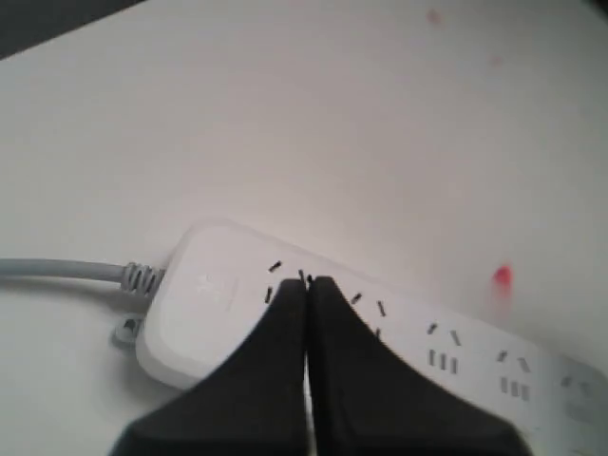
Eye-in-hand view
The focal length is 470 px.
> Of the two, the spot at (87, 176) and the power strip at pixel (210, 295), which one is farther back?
the spot at (87, 176)
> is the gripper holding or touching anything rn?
Nothing clearly held; can't tell if it's touching anything
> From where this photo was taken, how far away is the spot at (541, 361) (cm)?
approximately 25.5 cm
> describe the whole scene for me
A white multi-outlet power strip runs diagonally across a pale surface, with a grey cord leaving its left end. A dark, out-of-focus pointed shape, likely the gripper, comes up from the bottom and covers part of it. There are a few blurry reddish spots on the right and dark areas in the top corners.
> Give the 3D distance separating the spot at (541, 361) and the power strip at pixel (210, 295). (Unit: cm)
approximately 18.1 cm
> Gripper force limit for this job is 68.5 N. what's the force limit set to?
The gripper force limit is 68.5 N.
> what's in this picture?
A white power strip with a grey cord lies on a pale surface, with a dark gripper shape in front of it.
